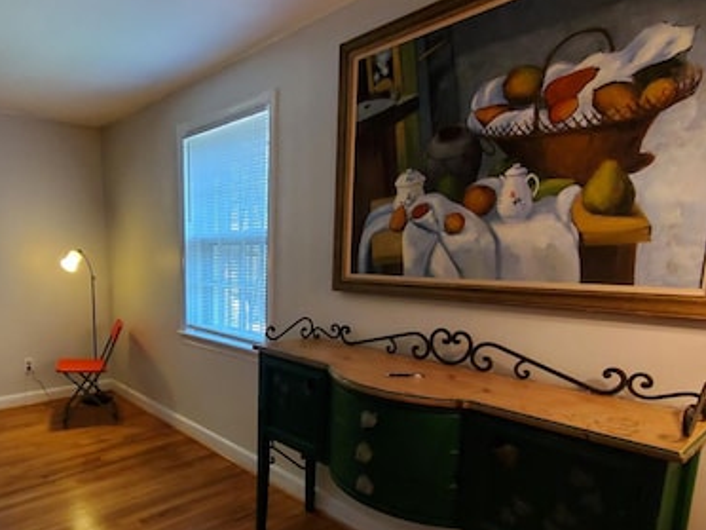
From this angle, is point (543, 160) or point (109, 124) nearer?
point (543, 160)

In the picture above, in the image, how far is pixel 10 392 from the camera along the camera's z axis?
3412mm

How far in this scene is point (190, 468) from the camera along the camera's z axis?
105 inches

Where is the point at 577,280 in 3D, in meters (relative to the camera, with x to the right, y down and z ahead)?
(0.68, 0.07, 1.70)

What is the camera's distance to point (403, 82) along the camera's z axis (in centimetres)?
212

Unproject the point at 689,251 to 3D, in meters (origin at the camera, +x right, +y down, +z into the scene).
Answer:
(0.88, -0.01, 1.55)

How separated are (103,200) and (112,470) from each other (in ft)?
8.28

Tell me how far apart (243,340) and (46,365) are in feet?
7.41

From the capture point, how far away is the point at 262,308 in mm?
2741

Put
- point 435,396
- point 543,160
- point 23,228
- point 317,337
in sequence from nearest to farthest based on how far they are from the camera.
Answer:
point 435,396 → point 543,160 → point 317,337 → point 23,228

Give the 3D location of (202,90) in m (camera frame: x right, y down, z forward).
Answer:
(-1.00, -1.10, 3.07)

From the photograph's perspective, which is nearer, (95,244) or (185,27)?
(185,27)

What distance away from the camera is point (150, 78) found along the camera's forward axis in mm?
3015

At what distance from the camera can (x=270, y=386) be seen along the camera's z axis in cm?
204

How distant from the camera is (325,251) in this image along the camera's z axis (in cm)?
239

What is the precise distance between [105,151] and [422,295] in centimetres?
337

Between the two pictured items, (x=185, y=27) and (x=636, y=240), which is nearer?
(x=636, y=240)

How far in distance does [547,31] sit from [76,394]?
3.86 meters

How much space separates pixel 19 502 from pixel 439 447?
7.30 ft

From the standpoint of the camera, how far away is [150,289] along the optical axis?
360cm

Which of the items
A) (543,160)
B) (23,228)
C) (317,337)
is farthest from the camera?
(23,228)

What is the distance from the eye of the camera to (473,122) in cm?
192

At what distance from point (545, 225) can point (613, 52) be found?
502mm
